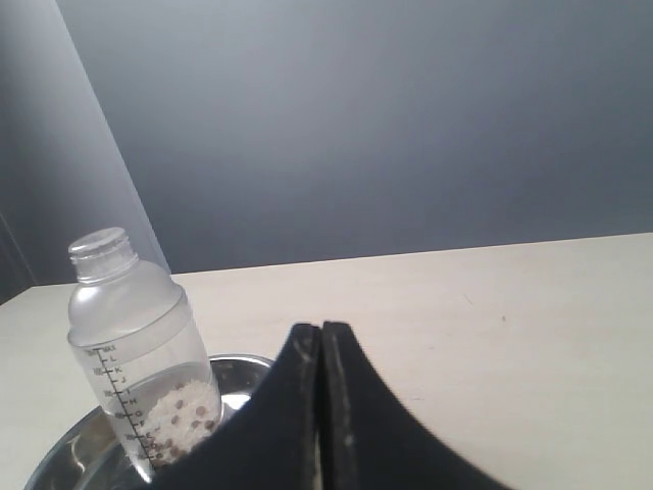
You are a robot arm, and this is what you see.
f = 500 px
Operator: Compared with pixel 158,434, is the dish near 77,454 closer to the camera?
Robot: no
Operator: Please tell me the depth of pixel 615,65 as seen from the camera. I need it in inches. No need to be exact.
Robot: Roughly 30in from the viewpoint.
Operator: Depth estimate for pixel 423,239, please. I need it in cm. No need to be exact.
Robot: Estimated at 99cm.
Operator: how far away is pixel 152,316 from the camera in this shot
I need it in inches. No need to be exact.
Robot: Its depth is about 13in.
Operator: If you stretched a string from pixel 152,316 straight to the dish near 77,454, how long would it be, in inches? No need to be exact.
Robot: They're about 7in apart.
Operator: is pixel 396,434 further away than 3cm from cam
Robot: yes
